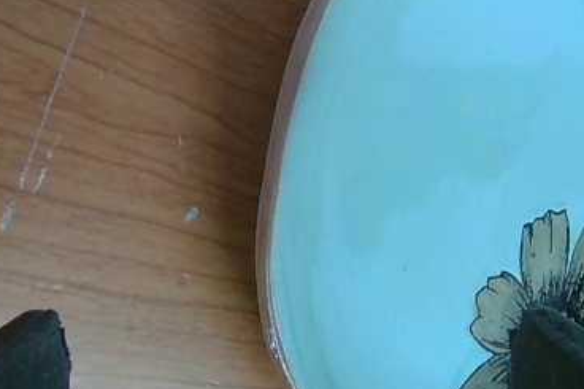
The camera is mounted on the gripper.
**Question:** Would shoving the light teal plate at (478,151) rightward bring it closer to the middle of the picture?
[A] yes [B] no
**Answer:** [B]

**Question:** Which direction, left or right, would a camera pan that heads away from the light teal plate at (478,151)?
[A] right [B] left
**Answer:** [B]

